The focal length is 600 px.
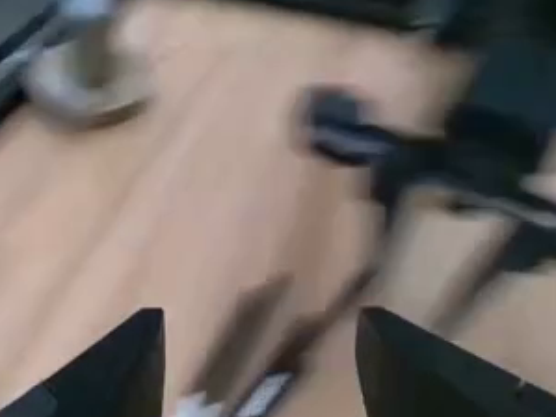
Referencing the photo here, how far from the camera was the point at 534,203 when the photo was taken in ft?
0.961

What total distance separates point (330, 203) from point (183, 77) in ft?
0.644

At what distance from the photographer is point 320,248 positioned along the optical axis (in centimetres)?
41.0

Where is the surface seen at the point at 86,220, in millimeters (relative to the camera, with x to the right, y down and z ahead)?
(-132, 8, 403)

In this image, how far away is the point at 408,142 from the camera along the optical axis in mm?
306

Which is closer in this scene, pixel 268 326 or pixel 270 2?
pixel 268 326

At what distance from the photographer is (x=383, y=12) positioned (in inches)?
25.53

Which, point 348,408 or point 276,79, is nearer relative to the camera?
point 348,408

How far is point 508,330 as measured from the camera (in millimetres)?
379

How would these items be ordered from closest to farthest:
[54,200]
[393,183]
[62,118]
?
[393,183] < [54,200] < [62,118]

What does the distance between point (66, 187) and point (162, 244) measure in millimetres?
91

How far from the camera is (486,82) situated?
261 mm

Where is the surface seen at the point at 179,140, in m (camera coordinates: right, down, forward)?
(-0.080, -0.054, 0.478)

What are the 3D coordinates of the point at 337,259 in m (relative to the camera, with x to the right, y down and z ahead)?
(0.038, 0.034, 0.405)

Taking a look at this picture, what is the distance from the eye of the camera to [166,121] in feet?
1.624

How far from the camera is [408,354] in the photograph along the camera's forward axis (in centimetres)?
8.5

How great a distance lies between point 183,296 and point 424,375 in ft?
0.981

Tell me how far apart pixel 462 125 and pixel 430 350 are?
22.1 cm

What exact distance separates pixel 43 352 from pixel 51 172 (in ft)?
0.517

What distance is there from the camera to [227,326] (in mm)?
354

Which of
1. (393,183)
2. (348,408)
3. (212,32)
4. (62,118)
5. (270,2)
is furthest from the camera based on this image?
(270,2)

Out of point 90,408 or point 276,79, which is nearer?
point 90,408

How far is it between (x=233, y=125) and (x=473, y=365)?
43.3cm
